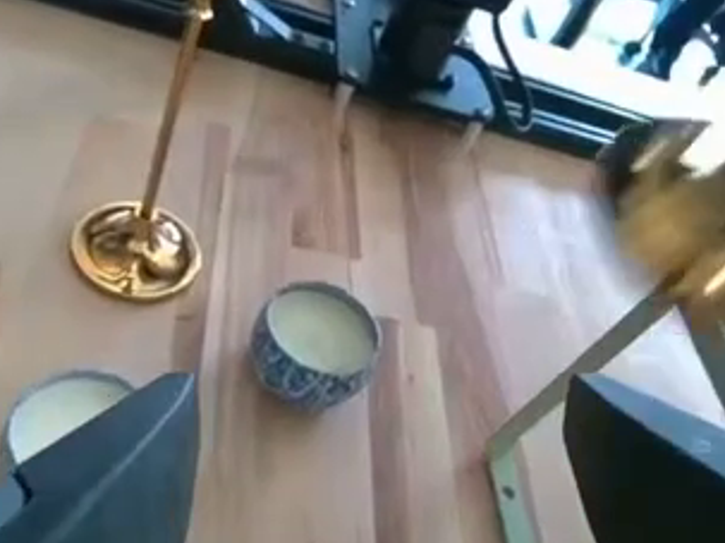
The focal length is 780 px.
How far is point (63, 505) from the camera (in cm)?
6.7
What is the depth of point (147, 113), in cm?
49.3
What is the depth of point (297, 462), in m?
0.36
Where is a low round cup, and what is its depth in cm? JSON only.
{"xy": [317, 338], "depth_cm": 37.5}
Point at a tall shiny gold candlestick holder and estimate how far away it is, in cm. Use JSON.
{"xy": [135, 252], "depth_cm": 39.7}
